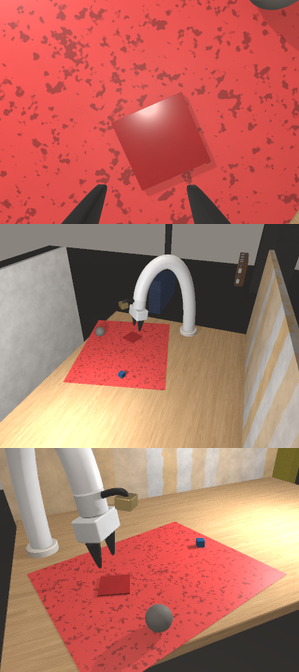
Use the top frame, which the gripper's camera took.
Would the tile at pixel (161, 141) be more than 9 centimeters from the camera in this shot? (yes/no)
yes

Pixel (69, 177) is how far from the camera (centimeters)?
Around 19.2 centimeters.

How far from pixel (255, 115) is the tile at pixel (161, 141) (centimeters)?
Looks like 9.6 centimeters.

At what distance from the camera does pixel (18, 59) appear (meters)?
0.183 meters or so.

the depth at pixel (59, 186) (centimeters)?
I'd say 19.2 centimeters.

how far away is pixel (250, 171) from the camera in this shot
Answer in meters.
I'd say 0.196 meters.

